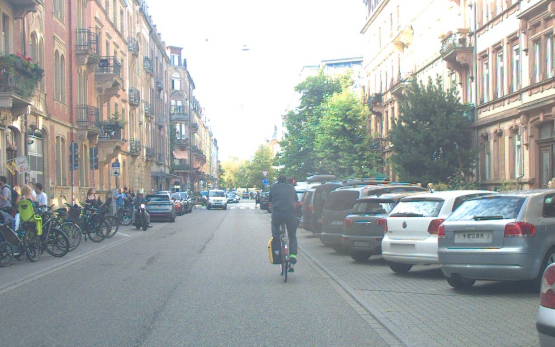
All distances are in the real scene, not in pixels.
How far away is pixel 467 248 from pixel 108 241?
14.5m

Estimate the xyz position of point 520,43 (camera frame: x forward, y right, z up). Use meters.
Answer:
(31.75, 10.47, 5.32)

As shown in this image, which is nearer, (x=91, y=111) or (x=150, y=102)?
(x=91, y=111)

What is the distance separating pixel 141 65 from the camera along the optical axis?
58492 millimetres

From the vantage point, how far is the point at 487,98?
36418 mm

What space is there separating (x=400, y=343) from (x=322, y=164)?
198ft

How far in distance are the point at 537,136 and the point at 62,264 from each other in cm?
2159

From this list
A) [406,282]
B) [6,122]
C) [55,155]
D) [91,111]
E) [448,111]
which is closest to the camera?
[406,282]

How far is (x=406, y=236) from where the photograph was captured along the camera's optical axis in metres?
12.9

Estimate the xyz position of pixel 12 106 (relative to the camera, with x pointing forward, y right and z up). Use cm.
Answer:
(2329, -865, 208)

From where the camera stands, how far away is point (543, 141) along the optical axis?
97.4 ft

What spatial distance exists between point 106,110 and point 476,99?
824 inches

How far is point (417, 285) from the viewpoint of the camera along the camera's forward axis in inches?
462

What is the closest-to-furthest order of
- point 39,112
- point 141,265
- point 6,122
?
point 141,265, point 6,122, point 39,112

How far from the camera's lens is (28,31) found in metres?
27.3

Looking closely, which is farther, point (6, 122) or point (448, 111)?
point (448, 111)

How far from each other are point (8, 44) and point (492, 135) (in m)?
22.2

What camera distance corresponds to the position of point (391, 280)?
1246 centimetres

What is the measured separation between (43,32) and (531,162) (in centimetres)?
2060

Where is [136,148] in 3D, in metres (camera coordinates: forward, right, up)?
(54.59, -10.73, 1.82)

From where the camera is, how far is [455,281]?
11.1 meters

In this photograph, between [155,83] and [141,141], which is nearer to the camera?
[141,141]

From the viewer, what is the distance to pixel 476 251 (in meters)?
10.3
